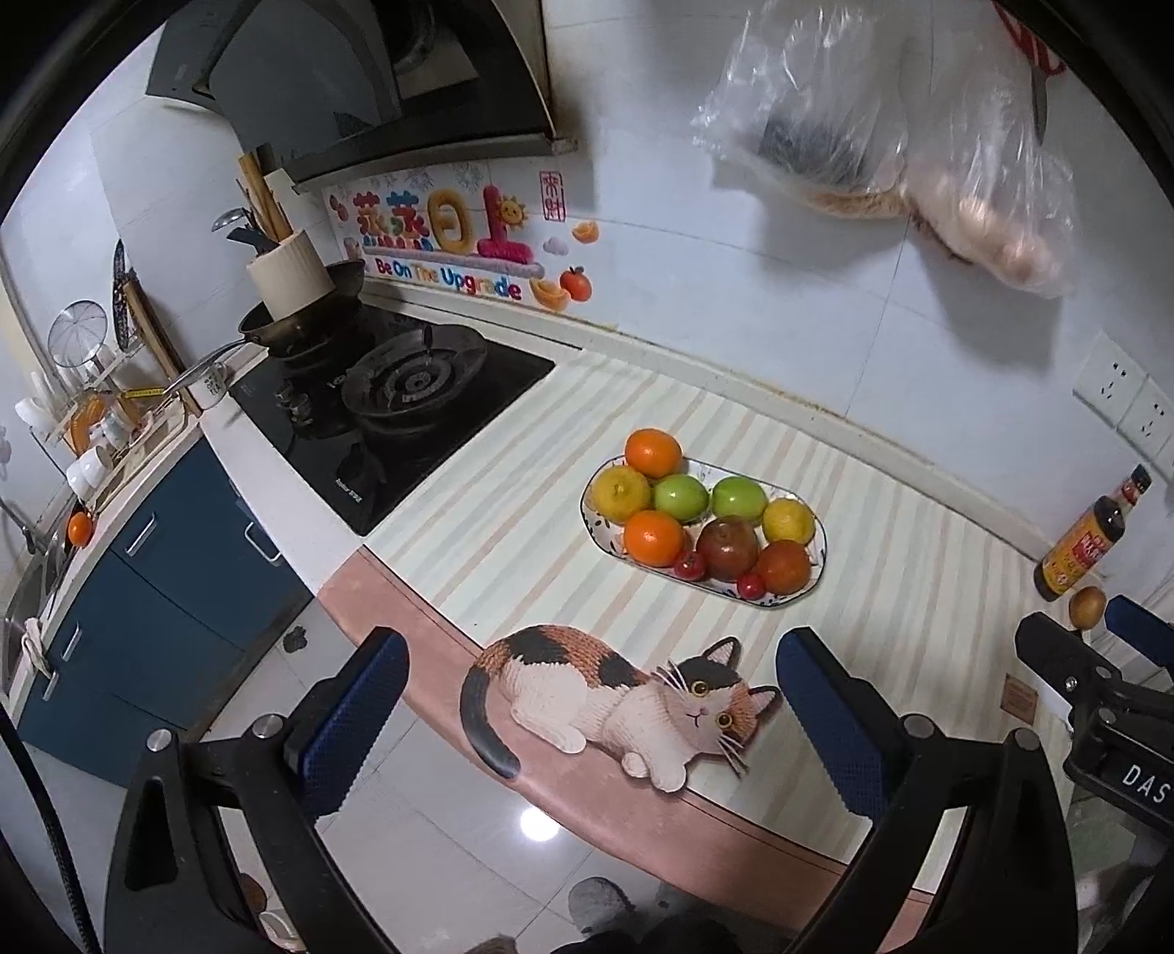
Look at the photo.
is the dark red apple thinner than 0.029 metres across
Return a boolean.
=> False
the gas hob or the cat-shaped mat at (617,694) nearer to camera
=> That would be the cat-shaped mat.
